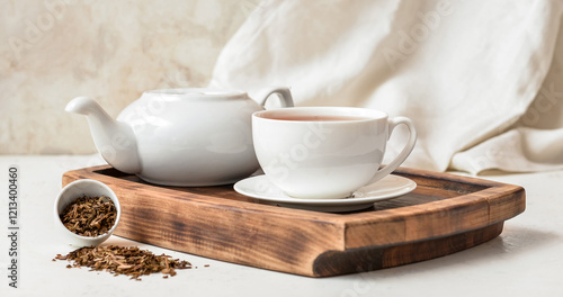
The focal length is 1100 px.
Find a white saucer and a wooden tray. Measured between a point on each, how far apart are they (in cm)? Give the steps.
White saucer: pixel (329, 206), depth ≈ 89.9 cm
Wooden tray: pixel (310, 230), depth ≈ 82.6 cm
Offset in the image plane ≈ 2.2 cm
Depth offset = 89.9 - 82.6 = 7.3 cm
Straight-line distance = √(offset in the image plane² + depth offset²) = √(2.2² + 7.3²) = 7.6 cm
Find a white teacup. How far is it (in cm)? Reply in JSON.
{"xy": [325, 149], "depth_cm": 88.1}
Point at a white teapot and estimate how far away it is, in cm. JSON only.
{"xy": [180, 135], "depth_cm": 99.1}
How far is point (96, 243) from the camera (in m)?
0.921
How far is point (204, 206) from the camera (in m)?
0.876
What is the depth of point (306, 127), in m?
0.877
